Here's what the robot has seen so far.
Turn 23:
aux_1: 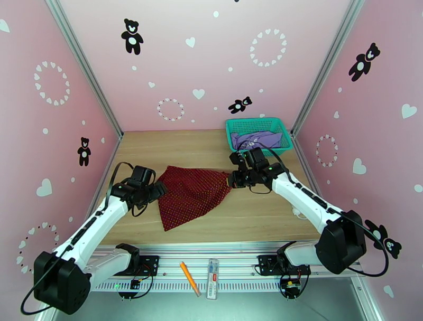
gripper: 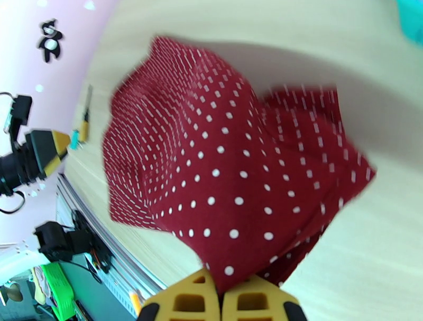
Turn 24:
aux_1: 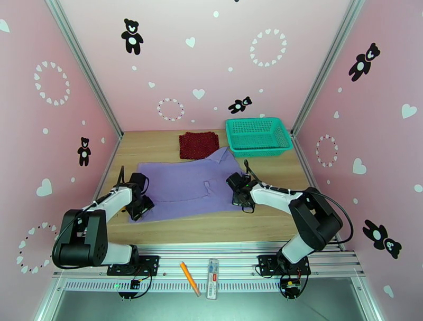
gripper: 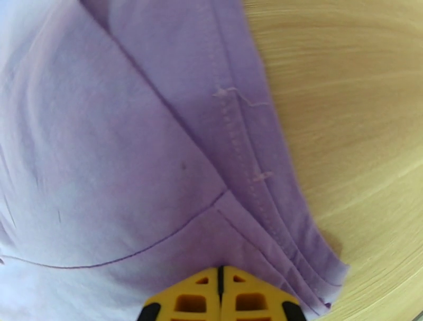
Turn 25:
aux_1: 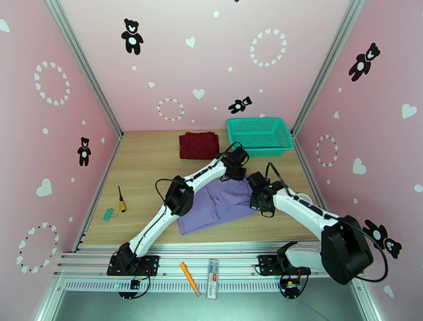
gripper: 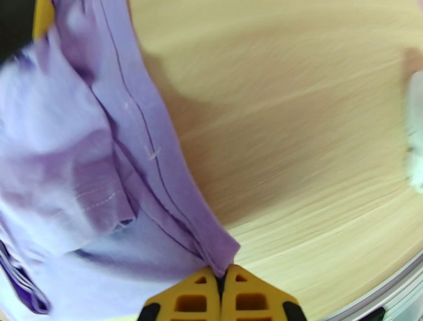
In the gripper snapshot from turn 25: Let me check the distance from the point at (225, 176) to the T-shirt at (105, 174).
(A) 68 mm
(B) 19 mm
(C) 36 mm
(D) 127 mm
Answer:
(A) 68 mm
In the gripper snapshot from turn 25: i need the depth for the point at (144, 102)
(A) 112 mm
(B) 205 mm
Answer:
(A) 112 mm
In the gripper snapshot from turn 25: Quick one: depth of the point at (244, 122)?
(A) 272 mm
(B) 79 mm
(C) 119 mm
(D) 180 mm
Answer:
(C) 119 mm
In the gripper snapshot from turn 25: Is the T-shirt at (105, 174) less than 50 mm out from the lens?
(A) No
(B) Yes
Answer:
(A) No
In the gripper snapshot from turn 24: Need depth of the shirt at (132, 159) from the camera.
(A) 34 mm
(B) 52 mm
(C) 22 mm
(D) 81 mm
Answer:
(D) 81 mm
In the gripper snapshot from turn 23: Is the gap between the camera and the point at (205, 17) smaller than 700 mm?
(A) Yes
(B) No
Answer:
(A) Yes
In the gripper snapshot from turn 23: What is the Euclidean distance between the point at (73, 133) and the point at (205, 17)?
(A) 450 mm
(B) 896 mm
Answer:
(A) 450 mm
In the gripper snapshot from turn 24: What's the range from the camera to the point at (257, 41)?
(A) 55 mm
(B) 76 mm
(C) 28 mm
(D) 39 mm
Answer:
(B) 76 mm
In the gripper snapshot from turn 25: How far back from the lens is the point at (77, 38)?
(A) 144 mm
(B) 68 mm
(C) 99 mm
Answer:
(C) 99 mm
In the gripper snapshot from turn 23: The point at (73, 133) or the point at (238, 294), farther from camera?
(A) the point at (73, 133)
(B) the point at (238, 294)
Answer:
(A) the point at (73, 133)
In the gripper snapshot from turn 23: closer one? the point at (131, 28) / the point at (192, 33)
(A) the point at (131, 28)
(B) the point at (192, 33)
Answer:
(B) the point at (192, 33)
